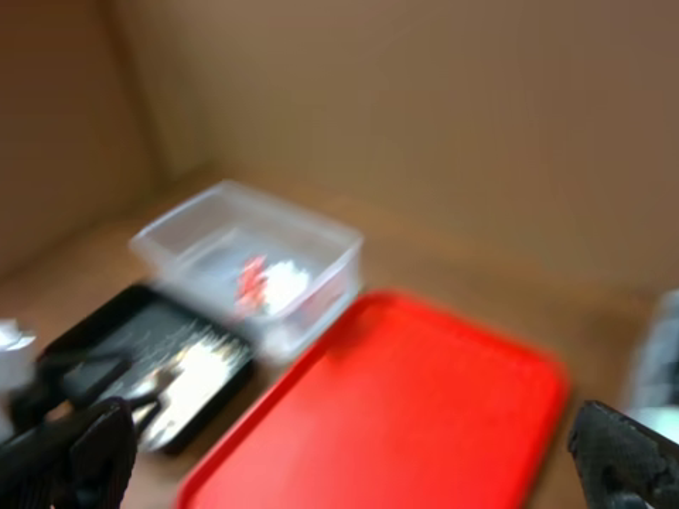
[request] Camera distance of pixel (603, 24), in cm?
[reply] approximately 48.9 cm
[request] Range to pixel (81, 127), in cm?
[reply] approximately 89.1 cm
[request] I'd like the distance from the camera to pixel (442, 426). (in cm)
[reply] approximately 52.7 cm
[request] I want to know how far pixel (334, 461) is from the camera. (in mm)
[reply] approximately 509 mm
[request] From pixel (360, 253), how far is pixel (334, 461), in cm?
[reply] approximately 36.3 cm
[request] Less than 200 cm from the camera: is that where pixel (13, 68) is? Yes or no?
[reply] yes
